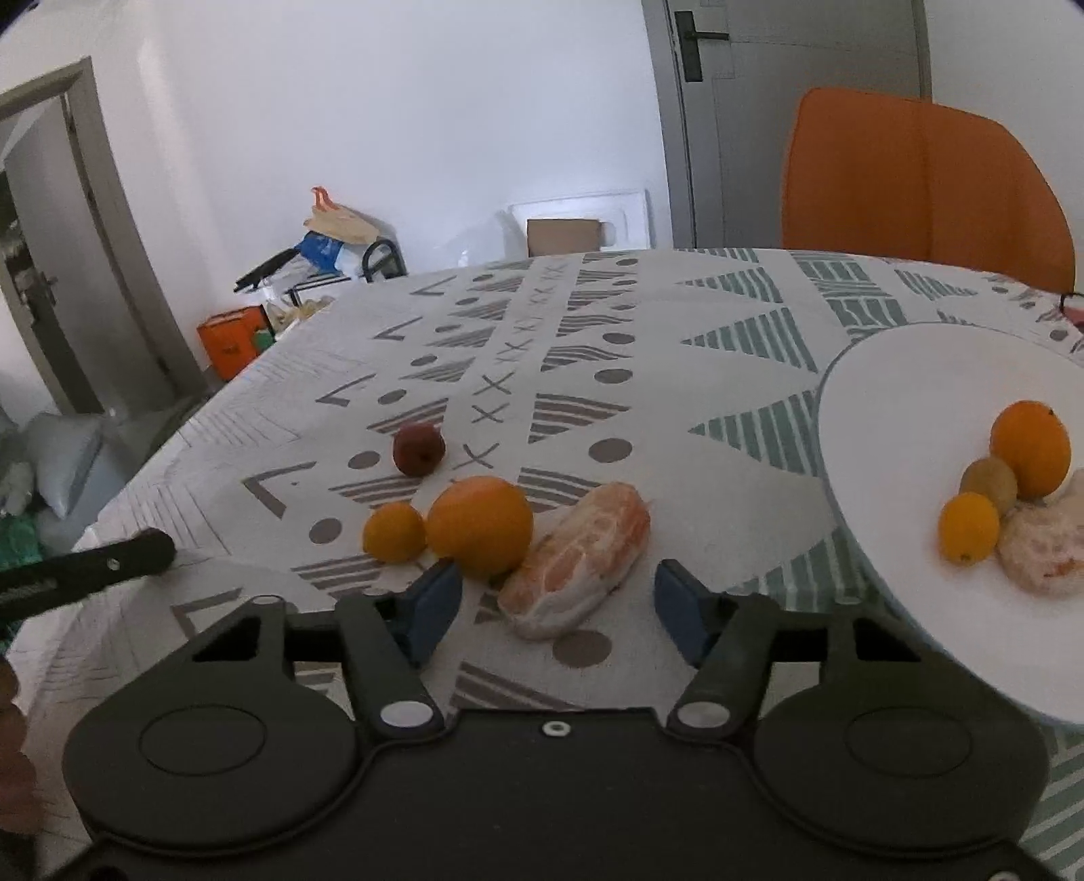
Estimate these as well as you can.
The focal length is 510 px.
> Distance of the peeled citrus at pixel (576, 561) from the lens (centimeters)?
approx. 15.7 centimeters
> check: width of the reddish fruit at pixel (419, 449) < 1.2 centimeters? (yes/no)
no
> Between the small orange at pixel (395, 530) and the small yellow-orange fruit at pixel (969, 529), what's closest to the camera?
the small yellow-orange fruit
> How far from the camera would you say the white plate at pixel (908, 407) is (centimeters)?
approx. 18.0 centimeters
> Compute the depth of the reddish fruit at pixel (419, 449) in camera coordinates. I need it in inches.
approx. 8.9 inches
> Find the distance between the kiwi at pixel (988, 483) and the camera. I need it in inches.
approx. 5.2 inches
